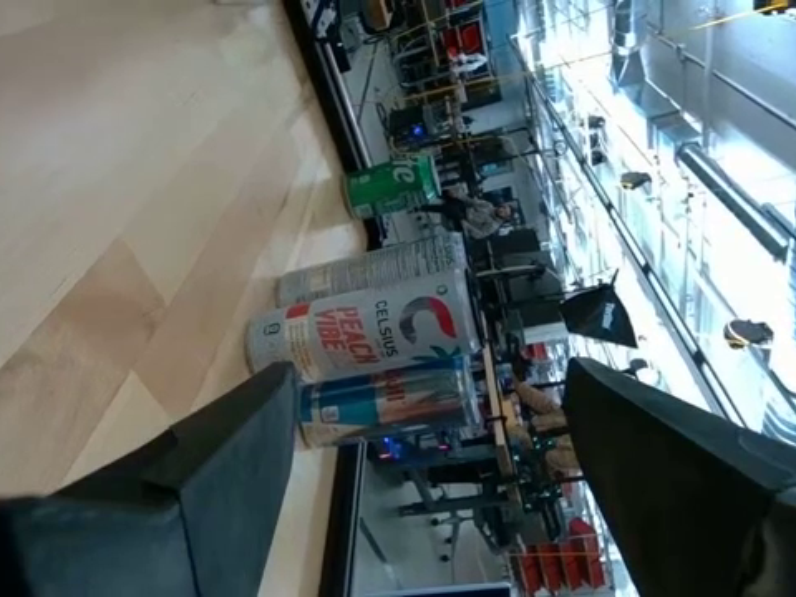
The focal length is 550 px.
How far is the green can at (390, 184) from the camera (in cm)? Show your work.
True span ≈ 6.5 cm
Endpoints: (386, 163), (396, 211)
Span in the image = √((396 - 386)² + (211 - 163)²) = 49 px
Distance from the camera = focal length · true span / span in the image = 550 · 6.5 / 49 = 73.0 cm
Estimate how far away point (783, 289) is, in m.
3.260
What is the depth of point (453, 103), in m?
4.582
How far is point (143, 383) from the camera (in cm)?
26.7
